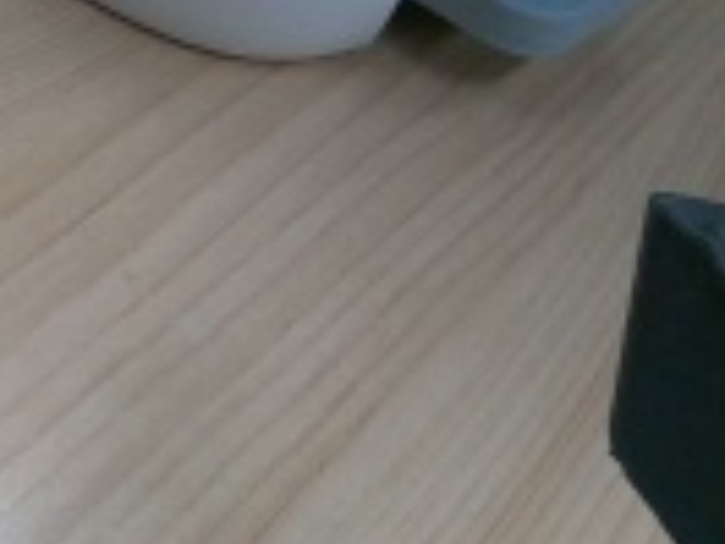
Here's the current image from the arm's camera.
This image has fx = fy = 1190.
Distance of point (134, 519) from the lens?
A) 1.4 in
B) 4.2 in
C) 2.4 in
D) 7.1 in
D
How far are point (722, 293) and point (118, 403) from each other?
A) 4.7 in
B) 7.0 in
A
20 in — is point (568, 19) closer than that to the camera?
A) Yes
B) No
A
